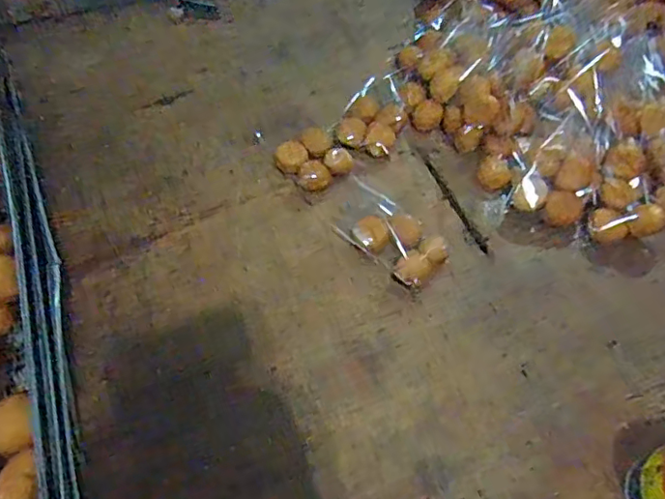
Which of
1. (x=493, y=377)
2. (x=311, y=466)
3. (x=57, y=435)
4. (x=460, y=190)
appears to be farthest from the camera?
(x=460, y=190)

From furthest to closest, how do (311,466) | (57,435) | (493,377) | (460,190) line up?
(460,190), (493,377), (311,466), (57,435)

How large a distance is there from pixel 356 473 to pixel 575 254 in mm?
421

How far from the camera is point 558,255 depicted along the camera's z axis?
2.471 feet

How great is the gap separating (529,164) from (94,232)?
0.63 metres

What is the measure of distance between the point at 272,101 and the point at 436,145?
28.5 centimetres

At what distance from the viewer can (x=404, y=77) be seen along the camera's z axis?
2.966ft

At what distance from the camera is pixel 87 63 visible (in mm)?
936

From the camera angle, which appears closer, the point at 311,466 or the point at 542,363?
the point at 311,466

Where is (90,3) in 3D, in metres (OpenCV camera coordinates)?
(-0.453, -0.460, 1.010)

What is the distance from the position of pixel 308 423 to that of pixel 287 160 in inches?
15.24

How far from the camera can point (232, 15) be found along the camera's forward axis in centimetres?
105.4

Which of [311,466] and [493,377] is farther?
[493,377]

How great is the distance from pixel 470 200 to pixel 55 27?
0.80m

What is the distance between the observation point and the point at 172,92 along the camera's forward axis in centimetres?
92.2

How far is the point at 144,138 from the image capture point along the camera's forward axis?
2.803 ft

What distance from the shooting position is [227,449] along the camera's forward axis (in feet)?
2.00

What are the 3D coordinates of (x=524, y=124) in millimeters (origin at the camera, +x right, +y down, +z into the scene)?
(287, -187, 816)

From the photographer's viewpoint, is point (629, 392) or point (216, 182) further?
point (216, 182)

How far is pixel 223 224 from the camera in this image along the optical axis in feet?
2.56

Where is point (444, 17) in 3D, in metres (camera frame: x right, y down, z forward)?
(0.200, -0.415, 0.976)

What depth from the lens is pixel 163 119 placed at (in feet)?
2.89

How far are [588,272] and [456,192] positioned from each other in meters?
0.21
